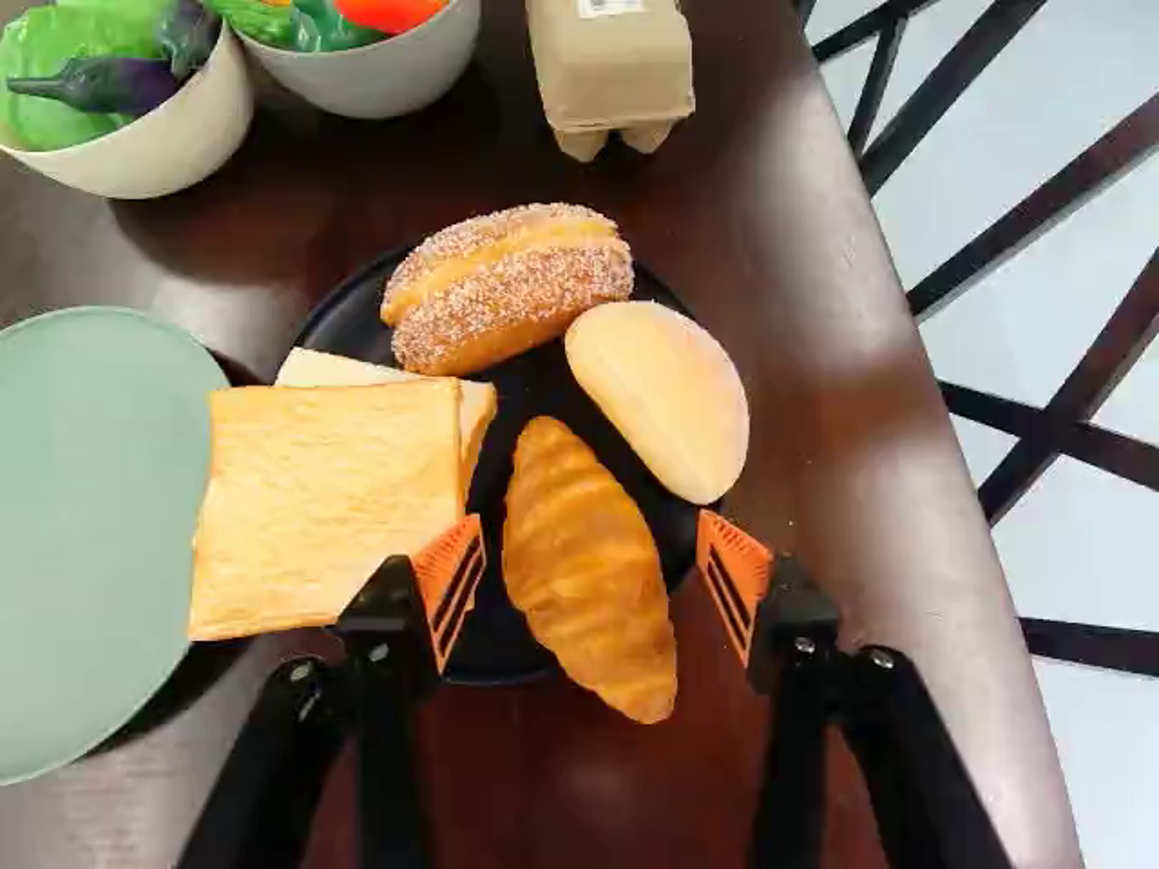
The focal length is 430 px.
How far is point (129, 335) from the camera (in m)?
0.251
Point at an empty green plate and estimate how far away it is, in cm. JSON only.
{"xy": [100, 525], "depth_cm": 22.5}
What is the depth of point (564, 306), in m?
0.220
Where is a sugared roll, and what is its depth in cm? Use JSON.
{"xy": [509, 285], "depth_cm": 20.7}
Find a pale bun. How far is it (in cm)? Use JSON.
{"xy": [663, 397], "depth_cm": 19.5}
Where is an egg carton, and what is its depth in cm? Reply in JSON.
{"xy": [613, 75], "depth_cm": 25.1}
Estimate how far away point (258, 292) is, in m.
0.277
